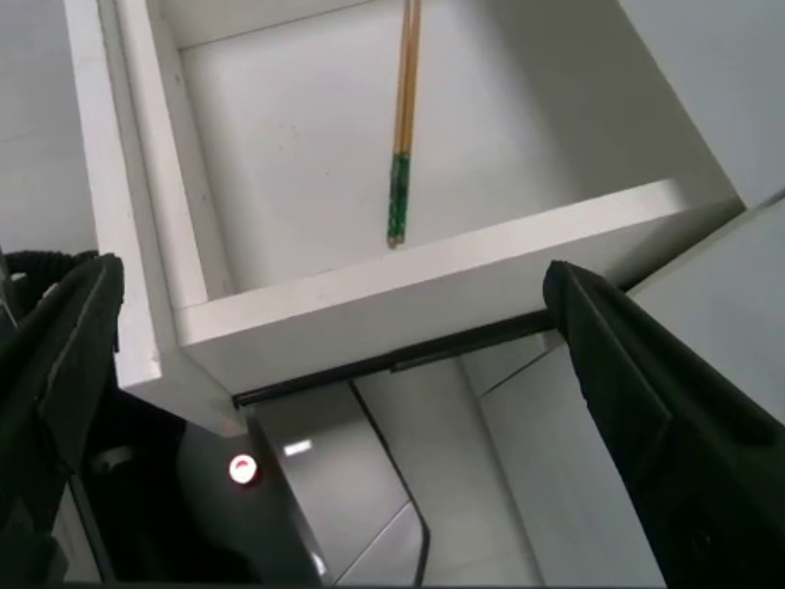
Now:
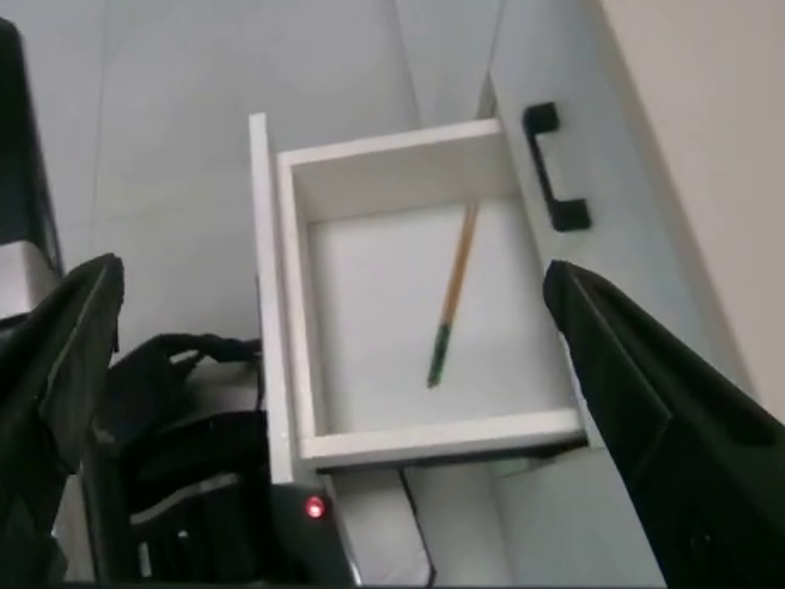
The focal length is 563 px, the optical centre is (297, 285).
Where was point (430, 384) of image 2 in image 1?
[393, 240]
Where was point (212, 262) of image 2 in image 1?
[82, 197]
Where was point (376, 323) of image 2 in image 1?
[297, 167]
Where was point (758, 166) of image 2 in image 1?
out of view
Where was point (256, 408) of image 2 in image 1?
hidden
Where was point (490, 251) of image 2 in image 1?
[448, 51]
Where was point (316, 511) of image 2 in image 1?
[245, 474]
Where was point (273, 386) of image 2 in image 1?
[114, 203]
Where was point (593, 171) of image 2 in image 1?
out of view
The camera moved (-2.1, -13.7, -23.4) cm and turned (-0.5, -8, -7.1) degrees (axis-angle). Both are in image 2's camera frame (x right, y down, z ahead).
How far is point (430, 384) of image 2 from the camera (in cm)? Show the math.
Same point in image 1: (393, 240)
Lens distortion: small
Without the rotation = (393, 240) rotated by (0.5, 8, 7.1) degrees = (482, 251)
Disparity in y = 251 − 384 = -133 px
Pixels from centre = 251 − 285 = -34 px
Depth = (focal length × move down − pixels from centre × move ahead) ÷ disparity = (563 × (-13.7) − (-34) × (-23.4)) ÷ (-133) = (-7713.1 − 795.6) ÷ (-133) = -8508.7 ÷ (-133) = 64.0 cm
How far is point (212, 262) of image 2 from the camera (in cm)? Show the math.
Same point in image 1: (82, 197)
Lens distortion: small
Without the rotation = (82, 197) rotated by (0.5, 8, 7.1) degrees = (180, 175)
Disparity in y = 175 − 262 = -87 px
Pixels from centre = 175 − 285 = -110 px
Depth = (focal length × move down − pixels from centre × move ahead) ÷ disparity = (563 × (-13.7) − (-110) × (-23.4)) ÷ (-87) = (-7713.1 − 2574) ÷ (-87) = -10287.1 ÷ (-87) = 118.2 cm
